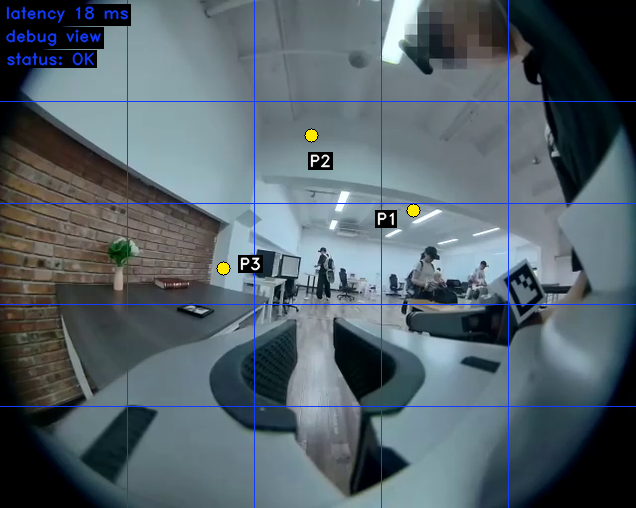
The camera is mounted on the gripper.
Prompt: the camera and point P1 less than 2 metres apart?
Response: No.

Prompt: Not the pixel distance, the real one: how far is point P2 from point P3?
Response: 2.10 metres.

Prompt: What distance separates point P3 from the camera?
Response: 1.53 metres.

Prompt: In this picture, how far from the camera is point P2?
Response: 1.82 metres.

